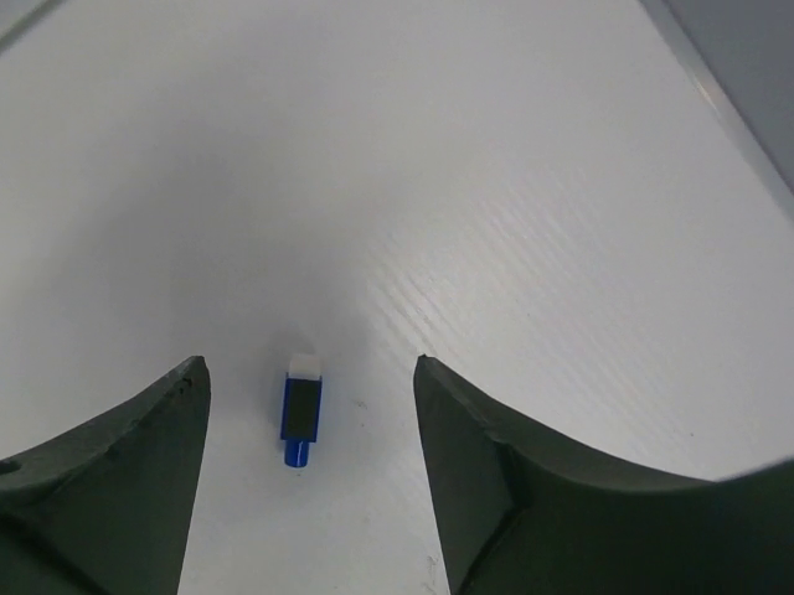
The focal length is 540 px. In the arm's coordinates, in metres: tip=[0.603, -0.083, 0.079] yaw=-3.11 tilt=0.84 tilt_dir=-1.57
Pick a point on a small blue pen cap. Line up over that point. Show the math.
Small blue pen cap: at (300, 409)
Where the gripper would land: (311, 341)
Offset right in the picture: about -0.005 m
Offset up in the picture: about -0.023 m
Picture right, in the arm's axes = (cos(yaw), sin(yaw)) = (cos(-3.11), sin(-3.11)) = (-1.000, -0.032)
Picture up, in the arm's axes = (-sin(yaw), cos(yaw)) = (0.032, -1.000)
Move = offset right * picture right + offset up * picture up = -0.005 * (-1.000, -0.032) + (-0.023) * (0.032, -1.000) = (0.004, 0.023) m
New position = tip + move = (0.603, -0.083) + (0.004, 0.023) = (0.607, -0.060) m
Length of the move = sqrt(0.004^2 + 0.023^2) = 0.023 m
Lined up before the move (within 0.02 m)? 0.023 >= 0.02, so no
